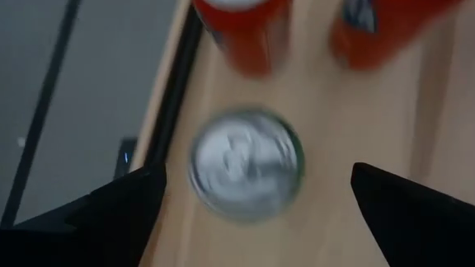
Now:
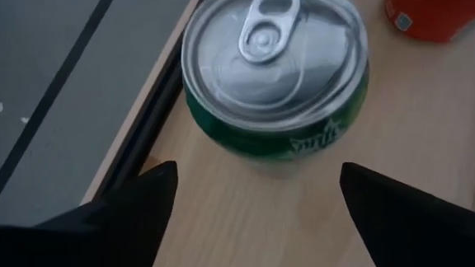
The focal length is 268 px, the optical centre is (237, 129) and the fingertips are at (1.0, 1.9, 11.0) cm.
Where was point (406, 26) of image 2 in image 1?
[344, 60]
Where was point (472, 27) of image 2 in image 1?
[396, 53]
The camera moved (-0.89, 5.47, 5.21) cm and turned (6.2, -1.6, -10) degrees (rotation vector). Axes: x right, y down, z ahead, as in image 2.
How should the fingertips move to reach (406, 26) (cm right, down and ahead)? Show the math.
Match in image 1: (344, 60)
Lens distortion: small
Without the rotation = (344, 60) rotated by (-6.2, 1.6, 10) degrees = (359, 109)
Disparity in y = 109 - 26 = 83 px
Pixels from centre = 109 - 129 = -20 px
Depth = (focal length * move down - pixels from centre * move ahead) / disparity = (268 * 5.47 - (-20) * 5.21) / 83 = (1465.96 - (-104.2)) / 83 = 1570.16 / 83 = 18.9 cm
Right of the camera ≈ 12.1 cm
Down from the camera ≈ -7.3 cm
From the fingertips = (right, down, depth) - fingertips = (12.1, -7.3, 18.9) - (1.0, 1.9, 11.0) = (11.1, -9.2, 7.9) cm
Between the fingers? no
